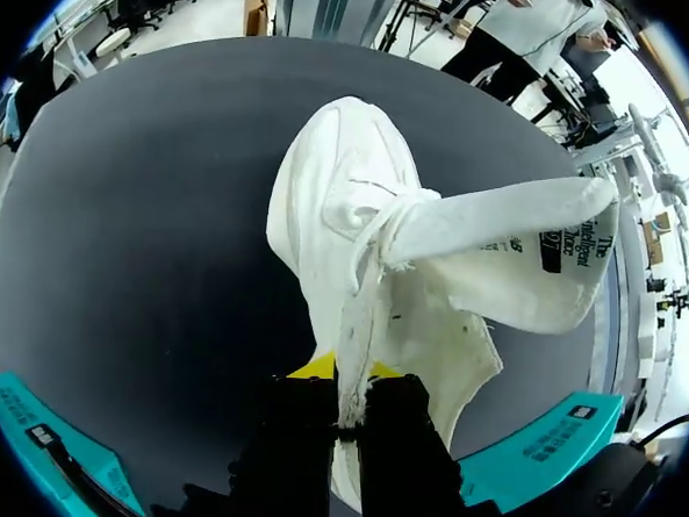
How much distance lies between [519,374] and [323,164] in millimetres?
367

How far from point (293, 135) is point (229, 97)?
116 millimetres

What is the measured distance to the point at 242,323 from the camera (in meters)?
0.200

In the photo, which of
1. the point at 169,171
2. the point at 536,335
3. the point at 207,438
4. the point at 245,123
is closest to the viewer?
the point at 207,438

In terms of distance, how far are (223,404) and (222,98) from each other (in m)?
0.354

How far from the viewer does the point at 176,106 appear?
8.86 inches

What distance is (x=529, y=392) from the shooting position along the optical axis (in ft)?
0.844

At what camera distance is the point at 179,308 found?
0.618 feet

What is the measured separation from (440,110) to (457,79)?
0.539 feet

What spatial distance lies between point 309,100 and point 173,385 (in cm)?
35.9

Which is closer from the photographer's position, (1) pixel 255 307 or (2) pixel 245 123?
(1) pixel 255 307

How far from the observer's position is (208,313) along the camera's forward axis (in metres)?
0.195

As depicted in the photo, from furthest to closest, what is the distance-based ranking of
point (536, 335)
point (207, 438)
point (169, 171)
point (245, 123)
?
point (536, 335), point (245, 123), point (169, 171), point (207, 438)

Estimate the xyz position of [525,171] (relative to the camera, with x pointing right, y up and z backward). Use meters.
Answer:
(0.346, 0.167, -0.354)

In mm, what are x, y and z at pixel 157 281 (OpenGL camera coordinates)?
(-181, -23, -187)

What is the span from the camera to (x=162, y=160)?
0.209m

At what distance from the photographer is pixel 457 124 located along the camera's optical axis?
0.325 metres

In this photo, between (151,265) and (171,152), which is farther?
(171,152)

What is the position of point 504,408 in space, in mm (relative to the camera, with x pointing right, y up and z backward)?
(224, -211, -242)

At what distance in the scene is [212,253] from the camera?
0.677 ft

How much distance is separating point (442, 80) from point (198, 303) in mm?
524

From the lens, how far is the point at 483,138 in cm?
33.7

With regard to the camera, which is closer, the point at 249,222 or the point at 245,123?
the point at 249,222
